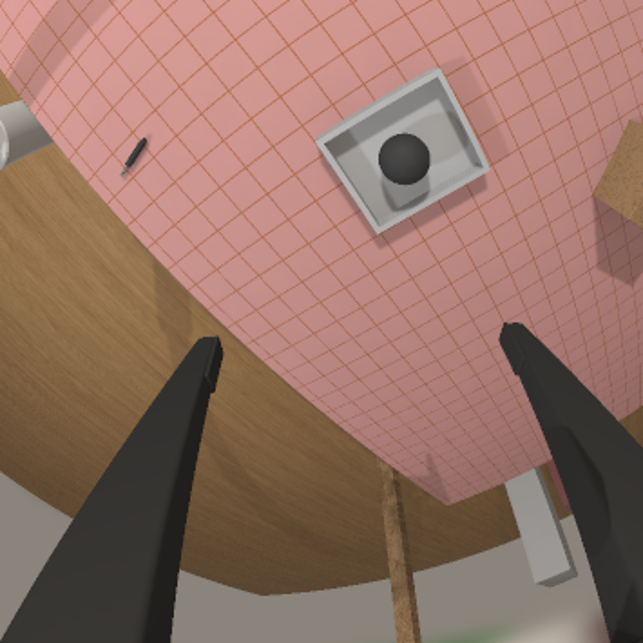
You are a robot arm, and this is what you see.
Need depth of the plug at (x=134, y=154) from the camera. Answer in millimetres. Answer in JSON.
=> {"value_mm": 395}
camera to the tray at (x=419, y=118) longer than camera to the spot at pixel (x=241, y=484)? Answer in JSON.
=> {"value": false}
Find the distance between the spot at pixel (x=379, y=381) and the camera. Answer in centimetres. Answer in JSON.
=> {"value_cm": 64.2}
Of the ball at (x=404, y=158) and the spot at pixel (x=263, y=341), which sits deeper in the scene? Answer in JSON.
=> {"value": "spot at pixel (x=263, y=341)"}
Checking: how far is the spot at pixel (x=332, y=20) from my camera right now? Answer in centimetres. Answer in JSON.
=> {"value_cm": 31.3}
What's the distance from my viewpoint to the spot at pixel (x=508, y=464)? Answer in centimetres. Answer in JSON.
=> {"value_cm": 86.5}
